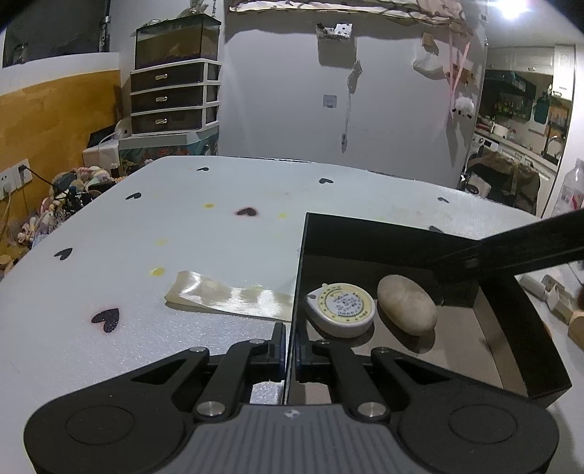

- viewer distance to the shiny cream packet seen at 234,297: 238 millimeters
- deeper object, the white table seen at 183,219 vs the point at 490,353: the white table seen at 183,219
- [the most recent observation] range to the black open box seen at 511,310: 181 millimeters
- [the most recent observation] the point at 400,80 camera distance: 849 millimeters
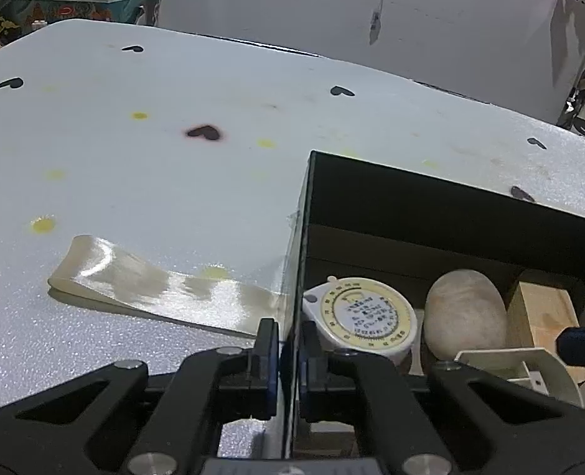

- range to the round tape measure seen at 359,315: 214 millimeters
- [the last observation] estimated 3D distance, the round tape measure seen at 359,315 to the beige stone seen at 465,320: 52 millimeters
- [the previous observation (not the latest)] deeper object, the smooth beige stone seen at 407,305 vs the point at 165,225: the point at 165,225
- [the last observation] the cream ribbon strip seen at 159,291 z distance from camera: 223 millimeters
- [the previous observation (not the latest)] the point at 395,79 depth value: 852 millimeters
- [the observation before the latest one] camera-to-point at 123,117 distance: 1015 millimeters
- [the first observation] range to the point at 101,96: 821 millimeters
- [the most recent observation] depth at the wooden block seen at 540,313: 228 millimeters
